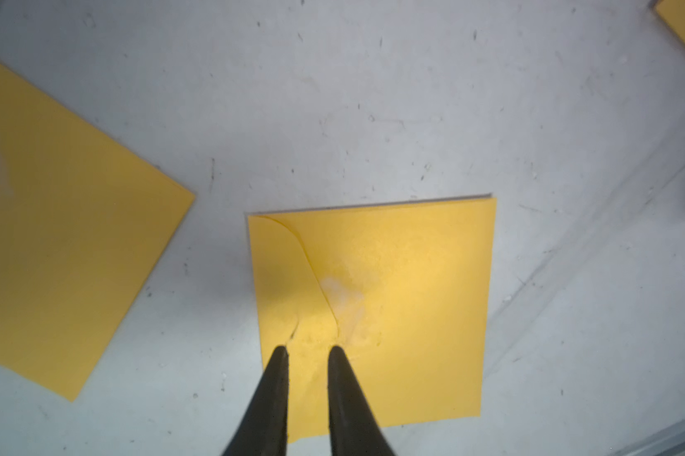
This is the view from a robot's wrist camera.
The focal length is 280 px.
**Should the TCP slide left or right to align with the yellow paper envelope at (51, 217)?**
Hmm, left.

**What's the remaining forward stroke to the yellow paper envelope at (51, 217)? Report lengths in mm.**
That'd be 38mm.

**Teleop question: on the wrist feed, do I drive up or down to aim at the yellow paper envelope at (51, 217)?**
Up, toward the yellow paper envelope at (51, 217).

